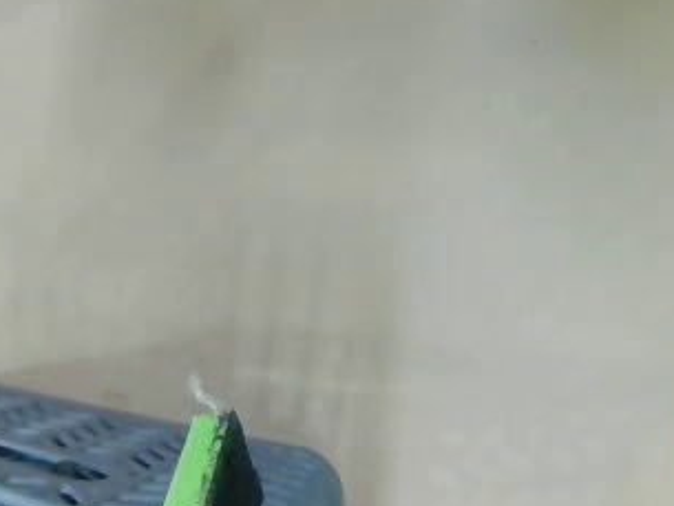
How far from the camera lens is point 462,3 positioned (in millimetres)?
293

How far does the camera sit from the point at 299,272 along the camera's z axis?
31.2cm

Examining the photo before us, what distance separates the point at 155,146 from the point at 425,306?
127mm

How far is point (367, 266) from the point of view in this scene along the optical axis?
0.31 meters

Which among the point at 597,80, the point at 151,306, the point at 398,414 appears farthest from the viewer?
the point at 151,306

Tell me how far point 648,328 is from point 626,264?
0.085 ft

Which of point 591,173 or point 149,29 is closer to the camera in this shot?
point 591,173

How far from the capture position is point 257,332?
1.039ft

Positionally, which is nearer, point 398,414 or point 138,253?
point 398,414

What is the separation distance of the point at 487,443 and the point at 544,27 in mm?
160

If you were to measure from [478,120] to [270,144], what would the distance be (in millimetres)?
81

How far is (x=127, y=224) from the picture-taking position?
1.076ft

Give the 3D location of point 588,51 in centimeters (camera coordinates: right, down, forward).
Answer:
(9.3, -7.5, 28.3)

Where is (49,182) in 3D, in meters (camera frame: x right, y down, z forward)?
(-0.126, -0.029, 0.336)

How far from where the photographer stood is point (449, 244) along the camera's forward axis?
0.978 feet

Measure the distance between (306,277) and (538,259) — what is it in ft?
0.29

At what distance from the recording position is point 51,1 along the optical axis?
33.4 cm

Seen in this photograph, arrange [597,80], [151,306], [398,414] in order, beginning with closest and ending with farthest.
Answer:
[597,80]
[398,414]
[151,306]

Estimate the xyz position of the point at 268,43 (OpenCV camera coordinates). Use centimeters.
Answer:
(-2.9, -8.2, 31.2)

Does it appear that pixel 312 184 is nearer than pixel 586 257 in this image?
No

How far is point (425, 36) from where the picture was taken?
297mm

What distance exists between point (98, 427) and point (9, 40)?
17.6cm

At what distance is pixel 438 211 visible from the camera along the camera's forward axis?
299 millimetres
